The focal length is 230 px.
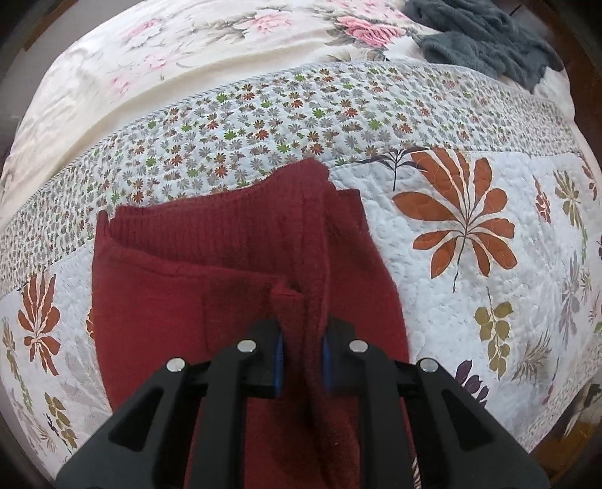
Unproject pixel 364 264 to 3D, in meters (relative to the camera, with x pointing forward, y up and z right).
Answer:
(0.158, -0.012, 0.044)

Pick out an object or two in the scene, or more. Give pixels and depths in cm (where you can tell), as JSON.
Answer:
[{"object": "flowered quilt", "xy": [470, 301], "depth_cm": 17.8}, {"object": "crumpled grey-blue garment", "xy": [485, 41]}, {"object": "dark red knitted garment", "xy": [196, 289], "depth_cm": 14.5}]

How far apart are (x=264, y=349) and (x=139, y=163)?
0.252m

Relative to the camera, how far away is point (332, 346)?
0.258ft

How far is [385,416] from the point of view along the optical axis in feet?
0.150

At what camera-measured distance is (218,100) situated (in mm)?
228

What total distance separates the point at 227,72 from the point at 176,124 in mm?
105

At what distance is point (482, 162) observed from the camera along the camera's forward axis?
205 mm

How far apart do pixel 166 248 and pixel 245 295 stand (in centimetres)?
7.5

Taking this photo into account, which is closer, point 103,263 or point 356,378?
point 356,378

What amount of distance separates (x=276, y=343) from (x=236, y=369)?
20 millimetres

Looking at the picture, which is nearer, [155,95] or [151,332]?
[151,332]

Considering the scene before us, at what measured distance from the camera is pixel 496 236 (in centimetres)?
18.4

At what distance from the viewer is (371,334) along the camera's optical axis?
0.462 ft

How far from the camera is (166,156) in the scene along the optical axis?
0.690 ft

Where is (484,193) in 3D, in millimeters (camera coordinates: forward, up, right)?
(195, 61, 204)

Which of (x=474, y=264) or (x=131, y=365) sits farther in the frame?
(x=474, y=264)

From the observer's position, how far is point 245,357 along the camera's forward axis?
7.0cm
